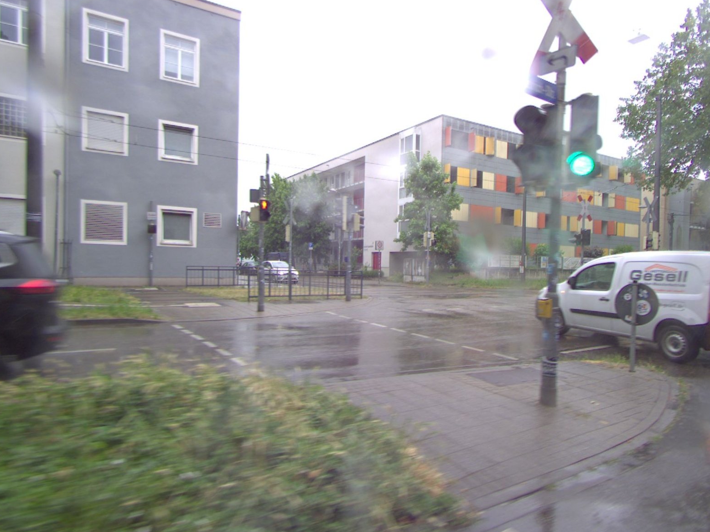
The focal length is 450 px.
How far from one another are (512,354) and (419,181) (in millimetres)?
25718

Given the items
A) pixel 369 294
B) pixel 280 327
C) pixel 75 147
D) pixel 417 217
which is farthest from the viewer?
pixel 417 217

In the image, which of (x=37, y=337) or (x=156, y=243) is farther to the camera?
(x=156, y=243)

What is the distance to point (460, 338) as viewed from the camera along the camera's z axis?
870 cm

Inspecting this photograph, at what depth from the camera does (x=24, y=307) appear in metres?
4.71

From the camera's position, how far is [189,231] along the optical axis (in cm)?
2160

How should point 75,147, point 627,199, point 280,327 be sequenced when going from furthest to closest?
1. point 627,199
2. point 75,147
3. point 280,327

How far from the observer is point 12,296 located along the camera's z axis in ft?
15.5

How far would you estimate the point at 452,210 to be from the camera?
36.1 meters

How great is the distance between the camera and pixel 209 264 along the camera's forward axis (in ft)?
72.3

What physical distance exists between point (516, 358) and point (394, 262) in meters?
34.7

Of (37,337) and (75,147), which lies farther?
(75,147)

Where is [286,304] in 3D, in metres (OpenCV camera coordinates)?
(-1.94, 1.05, 12.73)

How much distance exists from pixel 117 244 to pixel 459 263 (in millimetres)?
21545

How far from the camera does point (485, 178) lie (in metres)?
38.0

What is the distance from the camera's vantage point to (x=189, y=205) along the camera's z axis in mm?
21520

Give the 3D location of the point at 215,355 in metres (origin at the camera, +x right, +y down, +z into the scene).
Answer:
(-6.83, 4.20, 22.03)

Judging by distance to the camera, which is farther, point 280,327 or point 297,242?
point 297,242

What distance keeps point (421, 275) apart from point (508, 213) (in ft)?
50.0

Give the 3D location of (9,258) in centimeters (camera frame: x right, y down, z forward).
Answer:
(-369, -7, 481)

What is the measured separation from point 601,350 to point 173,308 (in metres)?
9.76

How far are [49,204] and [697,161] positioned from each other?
35.5 m

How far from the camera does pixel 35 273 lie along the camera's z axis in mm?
4920
